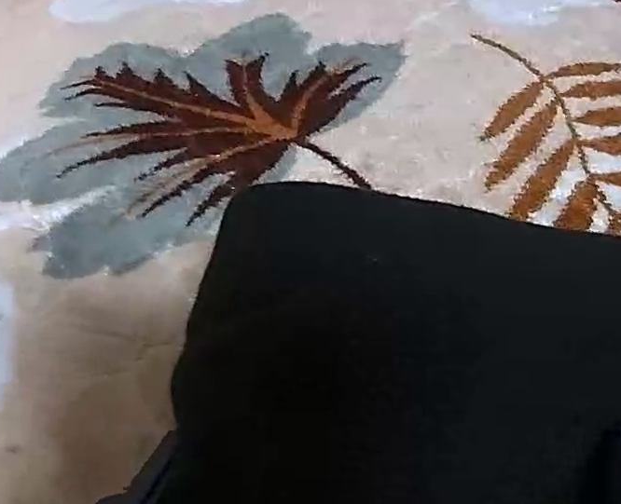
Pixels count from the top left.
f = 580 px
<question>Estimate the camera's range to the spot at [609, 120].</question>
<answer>21.4 cm</answer>
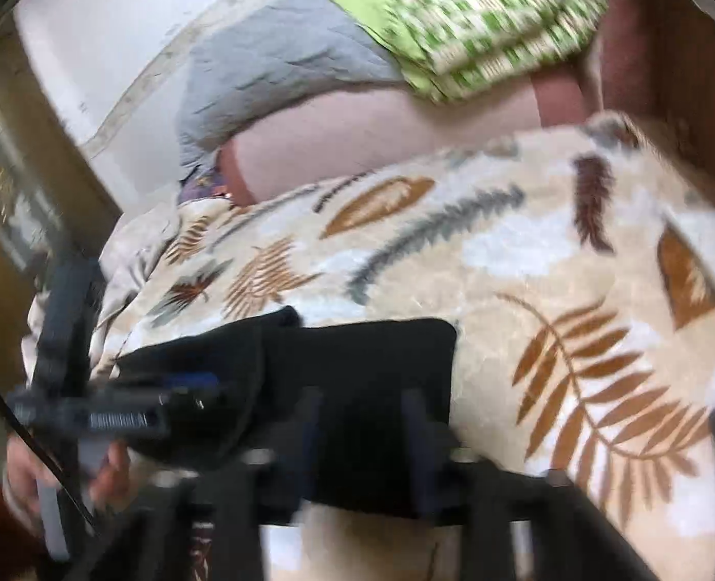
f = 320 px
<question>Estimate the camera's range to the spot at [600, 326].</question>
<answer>17.1 cm</answer>
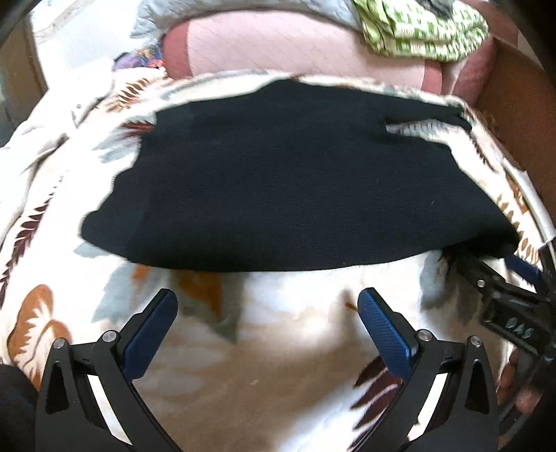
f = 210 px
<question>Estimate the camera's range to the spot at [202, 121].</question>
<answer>19.4 cm</answer>
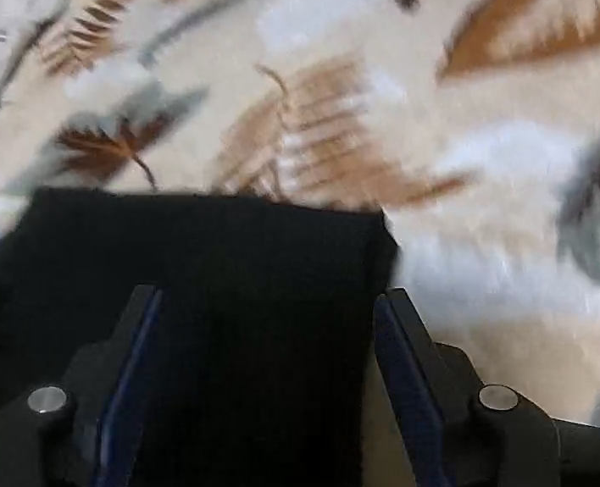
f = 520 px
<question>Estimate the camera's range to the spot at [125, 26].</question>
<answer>50.2 cm</answer>
